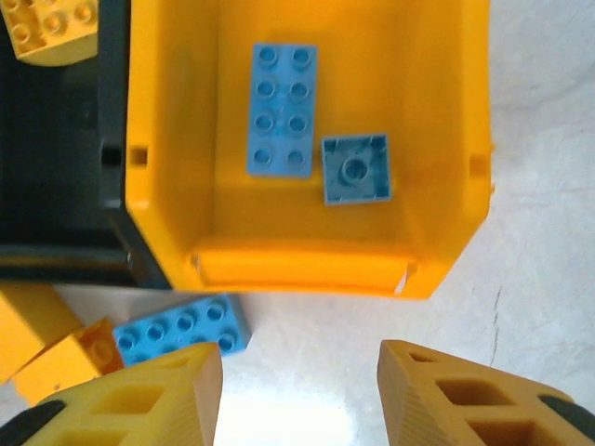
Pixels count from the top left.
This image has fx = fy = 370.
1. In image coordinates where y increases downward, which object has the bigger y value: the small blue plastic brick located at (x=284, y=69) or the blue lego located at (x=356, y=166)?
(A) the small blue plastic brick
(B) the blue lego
B
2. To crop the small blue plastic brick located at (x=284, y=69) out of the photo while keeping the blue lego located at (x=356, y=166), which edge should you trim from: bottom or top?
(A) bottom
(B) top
B
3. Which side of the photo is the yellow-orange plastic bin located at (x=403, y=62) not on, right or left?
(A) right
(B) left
B
